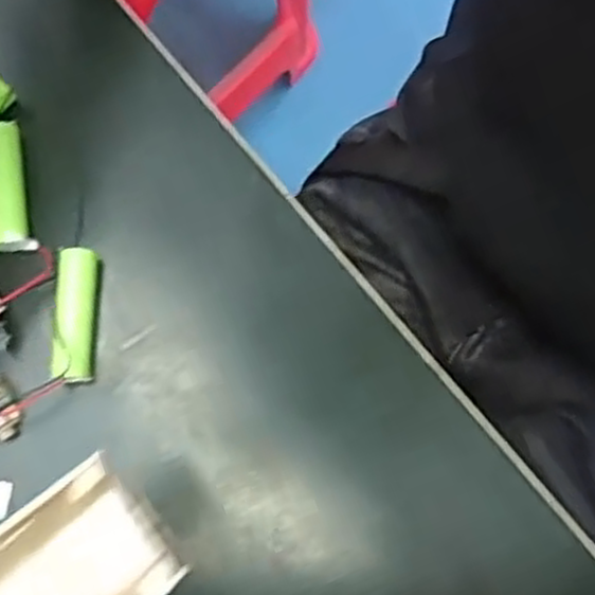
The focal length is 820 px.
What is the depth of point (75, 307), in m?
0.306
